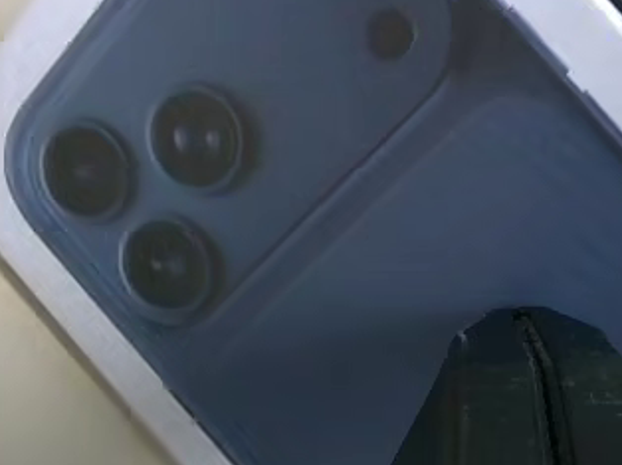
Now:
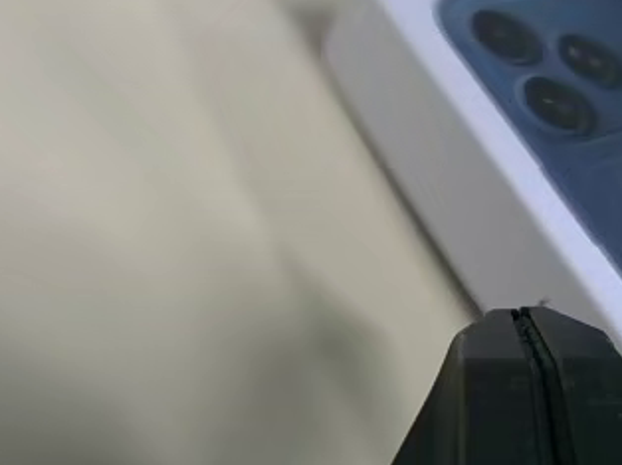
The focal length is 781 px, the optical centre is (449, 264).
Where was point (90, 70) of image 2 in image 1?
out of view
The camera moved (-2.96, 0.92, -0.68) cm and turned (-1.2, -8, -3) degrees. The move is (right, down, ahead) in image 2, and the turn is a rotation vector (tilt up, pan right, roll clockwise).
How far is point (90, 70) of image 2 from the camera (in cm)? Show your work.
In image 1: out of view, so can't triangulate
Depth by eye ≈ 13.4 cm
